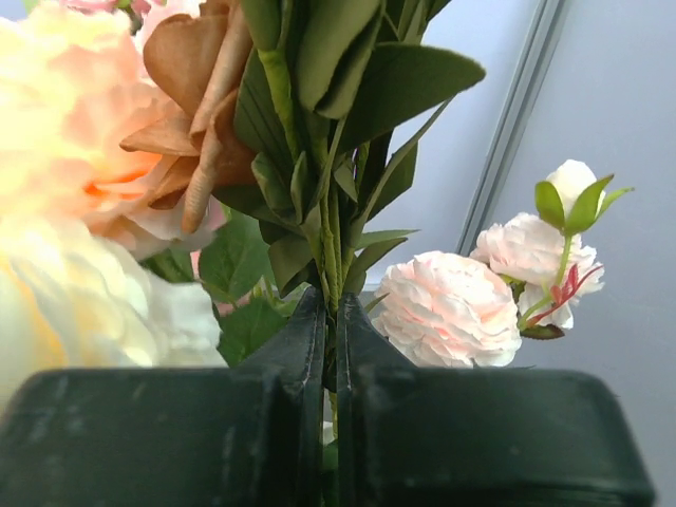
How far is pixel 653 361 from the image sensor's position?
397 millimetres

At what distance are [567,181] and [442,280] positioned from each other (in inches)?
2.93

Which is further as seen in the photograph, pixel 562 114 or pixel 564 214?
pixel 562 114

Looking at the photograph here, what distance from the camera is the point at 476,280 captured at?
211 millimetres

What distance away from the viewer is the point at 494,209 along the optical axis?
711mm

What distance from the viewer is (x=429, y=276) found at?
0.714ft

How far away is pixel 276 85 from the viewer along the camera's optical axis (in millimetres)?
84

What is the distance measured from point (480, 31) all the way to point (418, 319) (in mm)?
526

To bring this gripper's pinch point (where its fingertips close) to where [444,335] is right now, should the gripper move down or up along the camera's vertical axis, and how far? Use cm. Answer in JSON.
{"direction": "down", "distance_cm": 2.2}

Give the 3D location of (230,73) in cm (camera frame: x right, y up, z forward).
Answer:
(-2.3, 3.8, 8.6)

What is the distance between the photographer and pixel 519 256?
8.51 inches

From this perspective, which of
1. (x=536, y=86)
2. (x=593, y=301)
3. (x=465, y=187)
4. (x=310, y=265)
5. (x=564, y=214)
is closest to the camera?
(x=310, y=265)

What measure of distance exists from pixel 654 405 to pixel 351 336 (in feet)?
1.443

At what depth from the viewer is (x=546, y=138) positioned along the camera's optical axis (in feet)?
1.896

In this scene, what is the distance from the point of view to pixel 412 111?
0.086 meters

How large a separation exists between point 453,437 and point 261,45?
0.076 m

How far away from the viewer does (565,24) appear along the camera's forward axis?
0.545 m

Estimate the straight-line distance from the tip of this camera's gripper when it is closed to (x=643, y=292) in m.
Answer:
0.406

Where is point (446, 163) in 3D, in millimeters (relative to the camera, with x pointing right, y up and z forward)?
(180, 152, 698)

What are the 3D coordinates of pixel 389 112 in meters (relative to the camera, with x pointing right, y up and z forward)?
(0.011, 0.030, 0.088)

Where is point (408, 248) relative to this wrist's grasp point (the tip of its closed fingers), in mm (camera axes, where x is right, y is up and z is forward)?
(136, 26, 656)

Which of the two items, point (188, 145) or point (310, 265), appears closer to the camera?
point (188, 145)

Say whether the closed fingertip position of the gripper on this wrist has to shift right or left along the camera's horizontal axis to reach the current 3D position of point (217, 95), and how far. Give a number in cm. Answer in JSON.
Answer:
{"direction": "left", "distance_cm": 2.3}

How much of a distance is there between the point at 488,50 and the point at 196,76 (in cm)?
61.2

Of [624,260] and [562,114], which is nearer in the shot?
[624,260]

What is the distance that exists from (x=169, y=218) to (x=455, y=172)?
670 mm

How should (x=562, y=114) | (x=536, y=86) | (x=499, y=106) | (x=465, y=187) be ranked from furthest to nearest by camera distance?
(x=465, y=187) > (x=499, y=106) > (x=536, y=86) > (x=562, y=114)
